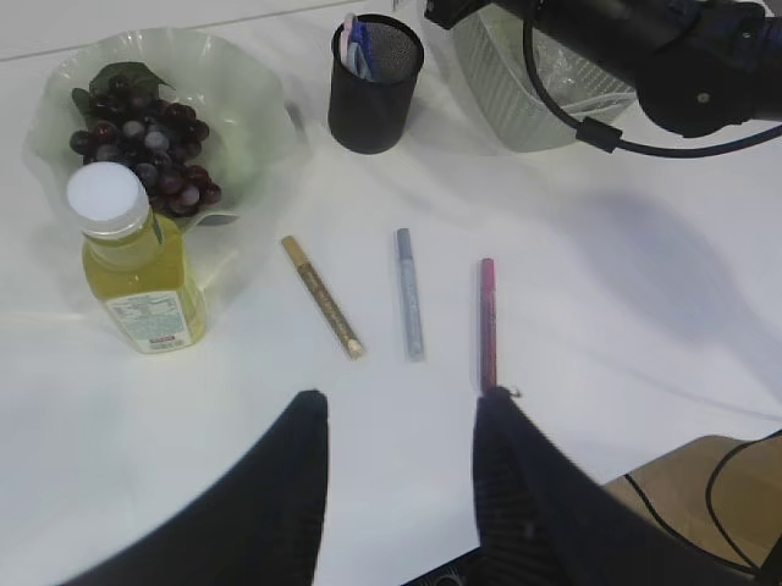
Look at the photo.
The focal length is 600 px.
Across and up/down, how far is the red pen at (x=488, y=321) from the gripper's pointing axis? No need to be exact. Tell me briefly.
Go 8 cm right and 16 cm down.

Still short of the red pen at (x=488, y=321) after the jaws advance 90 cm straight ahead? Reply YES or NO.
NO.

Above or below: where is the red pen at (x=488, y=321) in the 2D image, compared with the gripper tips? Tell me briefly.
The red pen at (x=488, y=321) appears above the gripper tips in the 2D image.

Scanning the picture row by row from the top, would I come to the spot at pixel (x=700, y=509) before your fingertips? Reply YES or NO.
NO.

